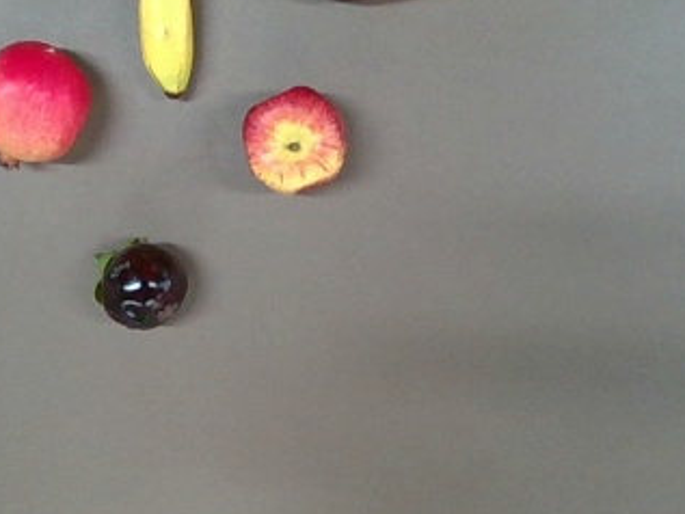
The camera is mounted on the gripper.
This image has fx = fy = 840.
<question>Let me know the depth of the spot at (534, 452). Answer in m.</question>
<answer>About 0.638 m.</answer>
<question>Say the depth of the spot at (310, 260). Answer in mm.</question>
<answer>About 608 mm.</answer>
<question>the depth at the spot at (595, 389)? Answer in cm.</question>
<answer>About 62.9 cm.</answer>
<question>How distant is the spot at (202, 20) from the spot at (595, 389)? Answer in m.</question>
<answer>About 0.388 m.</answer>
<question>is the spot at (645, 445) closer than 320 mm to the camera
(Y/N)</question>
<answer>N.</answer>
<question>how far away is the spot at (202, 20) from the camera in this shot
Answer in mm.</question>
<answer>About 577 mm.</answer>
